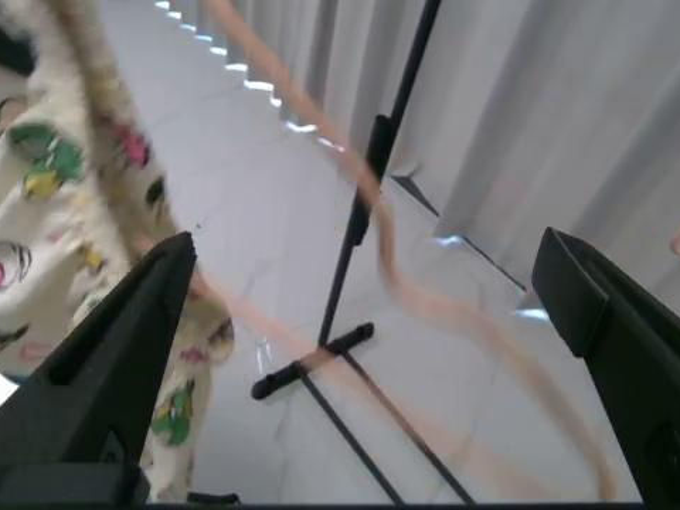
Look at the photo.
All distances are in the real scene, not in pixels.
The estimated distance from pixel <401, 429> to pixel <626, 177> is 89 cm.
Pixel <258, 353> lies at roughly 126 cm from the camera.
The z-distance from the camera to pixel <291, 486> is 103 cm.
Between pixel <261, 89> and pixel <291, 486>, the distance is 185 cm.
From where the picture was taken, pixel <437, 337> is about 141 cm away.
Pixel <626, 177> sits 122 cm from the camera.
